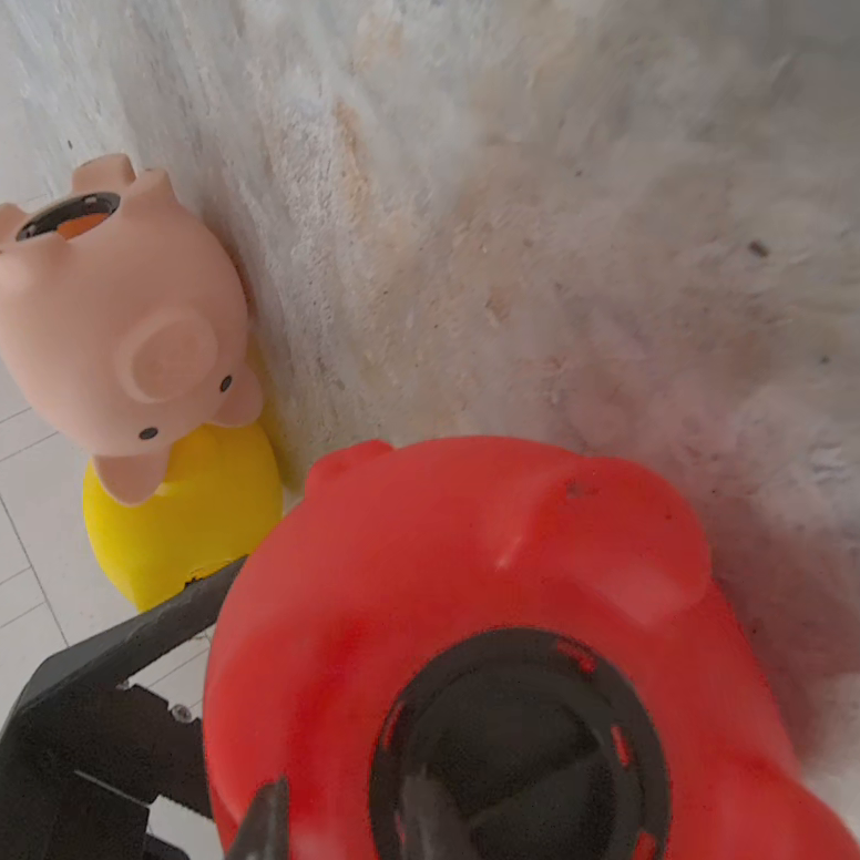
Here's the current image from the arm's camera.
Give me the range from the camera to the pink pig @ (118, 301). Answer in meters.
0.276 meters.

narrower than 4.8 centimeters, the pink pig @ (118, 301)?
No.

